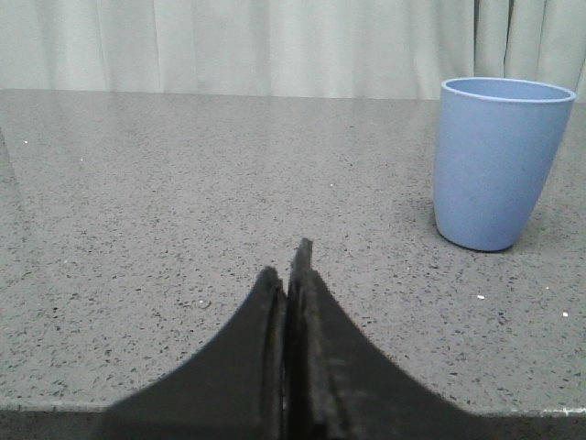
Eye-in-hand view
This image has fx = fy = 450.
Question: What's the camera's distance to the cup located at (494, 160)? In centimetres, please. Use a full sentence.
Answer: The depth of the cup located at (494, 160) is 27.2 centimetres.

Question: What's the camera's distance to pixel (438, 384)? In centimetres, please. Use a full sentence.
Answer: The depth of pixel (438, 384) is 20.1 centimetres.

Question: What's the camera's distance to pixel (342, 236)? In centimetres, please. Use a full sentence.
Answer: The depth of pixel (342, 236) is 32.4 centimetres.

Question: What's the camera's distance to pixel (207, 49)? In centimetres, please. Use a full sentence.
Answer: The depth of pixel (207, 49) is 73.1 centimetres.

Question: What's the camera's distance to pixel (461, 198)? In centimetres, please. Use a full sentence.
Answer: The depth of pixel (461, 198) is 29.6 centimetres.

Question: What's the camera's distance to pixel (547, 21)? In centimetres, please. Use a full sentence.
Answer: The depth of pixel (547, 21) is 72.8 centimetres.

